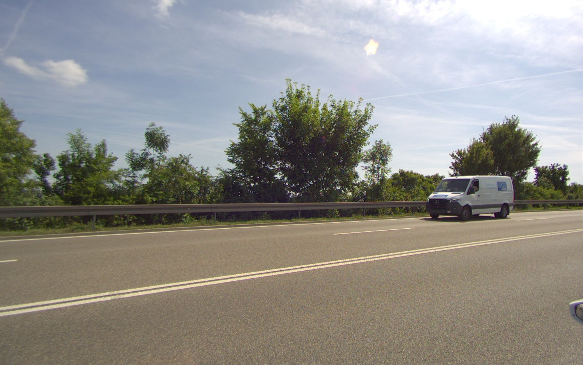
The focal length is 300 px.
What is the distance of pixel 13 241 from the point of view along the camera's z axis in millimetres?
7767

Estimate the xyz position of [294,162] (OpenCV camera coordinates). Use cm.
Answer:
(4, -119, 1698)

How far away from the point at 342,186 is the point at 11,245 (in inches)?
597

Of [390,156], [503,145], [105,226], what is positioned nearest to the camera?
[105,226]

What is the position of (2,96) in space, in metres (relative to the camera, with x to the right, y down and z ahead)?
(-12.66, -3.66, 13.01)

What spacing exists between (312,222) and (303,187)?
4426 mm

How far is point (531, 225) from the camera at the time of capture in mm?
12414

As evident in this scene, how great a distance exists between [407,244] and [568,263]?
10.4ft

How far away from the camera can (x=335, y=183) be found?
1802 cm

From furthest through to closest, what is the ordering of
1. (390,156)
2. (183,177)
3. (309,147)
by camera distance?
(390,156) → (309,147) → (183,177)

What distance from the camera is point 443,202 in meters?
16.7

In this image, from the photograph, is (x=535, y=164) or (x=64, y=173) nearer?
(x=64, y=173)

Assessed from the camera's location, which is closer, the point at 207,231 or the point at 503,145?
the point at 207,231

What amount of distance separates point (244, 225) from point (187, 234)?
268 cm

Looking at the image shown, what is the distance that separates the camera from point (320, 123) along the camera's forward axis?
1903 centimetres

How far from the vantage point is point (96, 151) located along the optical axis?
515 inches

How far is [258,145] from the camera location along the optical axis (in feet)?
54.4

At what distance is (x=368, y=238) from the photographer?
8.79 metres

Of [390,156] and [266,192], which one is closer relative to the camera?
[266,192]

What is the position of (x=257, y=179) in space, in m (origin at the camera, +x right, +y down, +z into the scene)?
(-2.08, -0.31, 17.33)

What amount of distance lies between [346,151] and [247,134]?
6007mm

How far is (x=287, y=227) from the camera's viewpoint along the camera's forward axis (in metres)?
11.0

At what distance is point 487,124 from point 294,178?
2362cm
